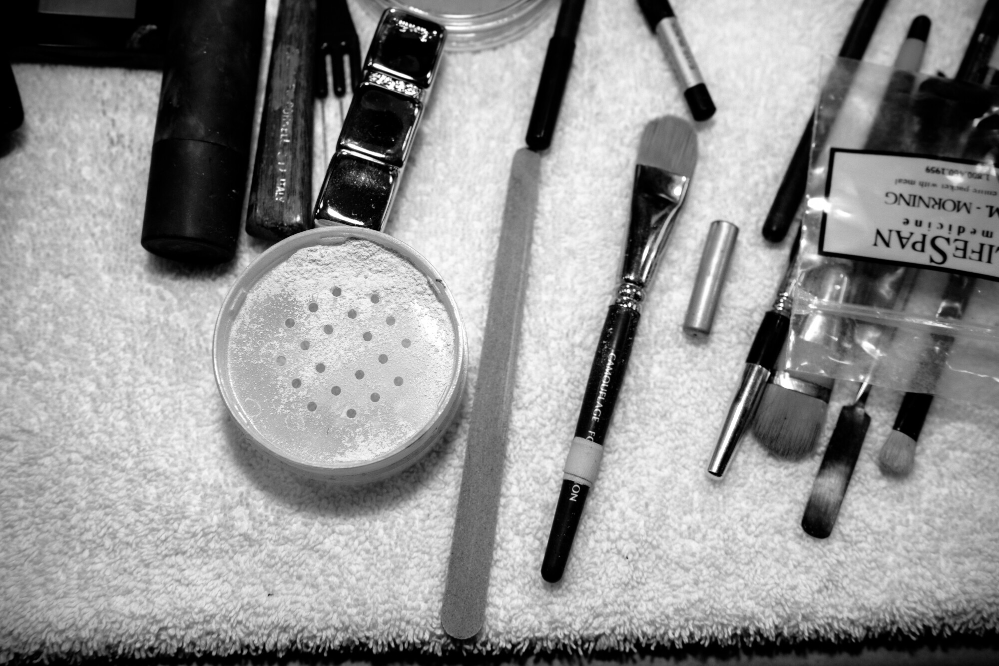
Along the camera's viewing axis, the nail file at <492, 408> is 371 millimetres out.
The real-world distance between the spot at pixel <649, 214> and the black tube cap at <194, 201> is approximately 162 millimetres.
The distance from the camera to the black tube cap at <194, 201> is 372 millimetres.
The black brush handle at <591, 429> sits 366 millimetres from the camera.
